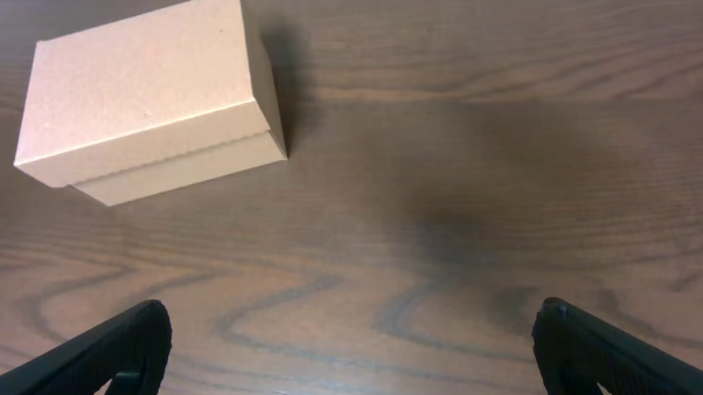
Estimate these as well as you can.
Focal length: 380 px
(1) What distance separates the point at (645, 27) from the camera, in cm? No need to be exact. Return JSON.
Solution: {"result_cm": 38}
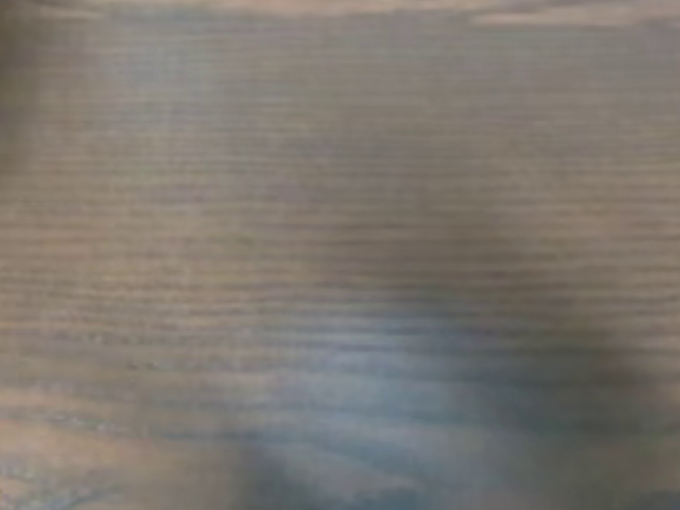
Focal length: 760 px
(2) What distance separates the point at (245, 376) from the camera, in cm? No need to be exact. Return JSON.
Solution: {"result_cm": 21}
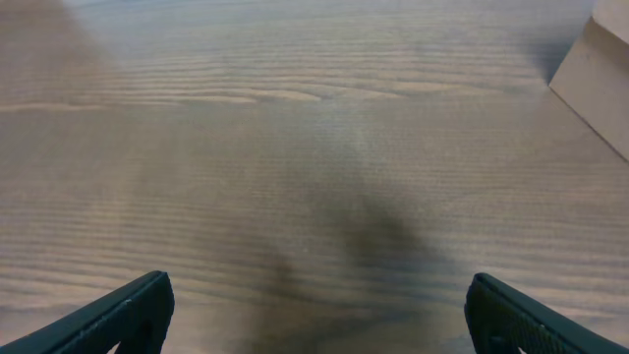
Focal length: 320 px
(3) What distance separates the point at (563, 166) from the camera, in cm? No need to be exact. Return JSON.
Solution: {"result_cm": 23}
